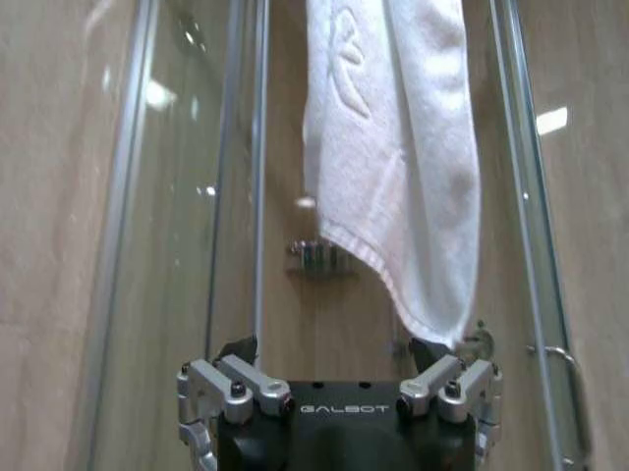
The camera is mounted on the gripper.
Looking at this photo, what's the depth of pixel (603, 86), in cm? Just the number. 92.5
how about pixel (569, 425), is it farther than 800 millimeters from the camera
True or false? false
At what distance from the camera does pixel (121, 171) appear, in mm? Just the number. 710
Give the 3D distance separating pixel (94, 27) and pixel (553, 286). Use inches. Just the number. 42.6
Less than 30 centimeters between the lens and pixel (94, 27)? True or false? false
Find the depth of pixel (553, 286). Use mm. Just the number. 602
